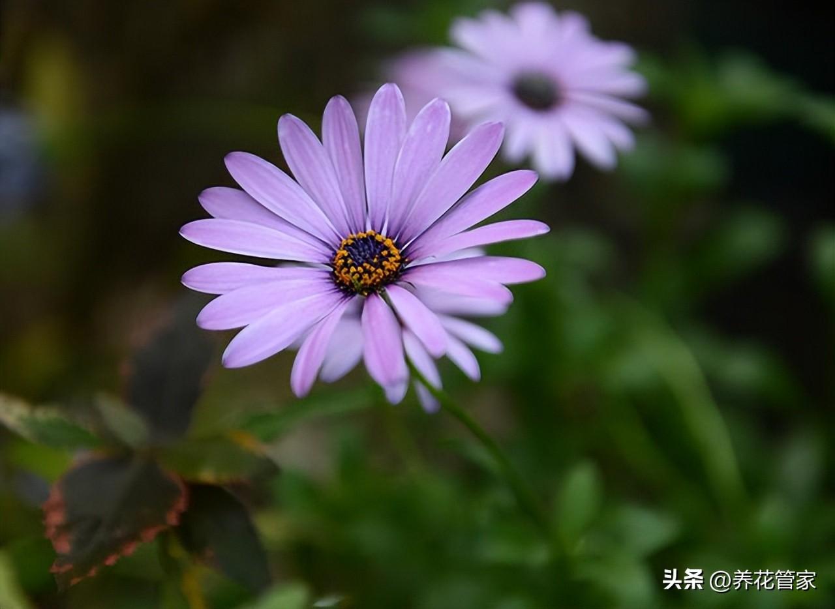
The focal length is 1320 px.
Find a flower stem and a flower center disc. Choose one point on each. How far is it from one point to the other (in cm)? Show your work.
Flower stem: pixel (498, 457), depth ≈ 23.7 cm
Flower center disc: pixel (366, 262), depth ≈ 22.4 cm
Difference across the image ≈ 4.2 cm
Depth difference = 23.7 − 22.4 = 1.3 cm
Total distance = √(difference across the image² + depth difference²) = √(4.2² + 1.3²) = 4.4 cm
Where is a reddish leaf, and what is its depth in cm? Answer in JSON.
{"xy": [109, 513], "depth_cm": 23.4}
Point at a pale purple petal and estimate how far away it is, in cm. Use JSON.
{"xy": [250, 241], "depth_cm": 21.6}
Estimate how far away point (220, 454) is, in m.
0.246
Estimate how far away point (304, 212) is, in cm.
22.4
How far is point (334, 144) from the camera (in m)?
0.221
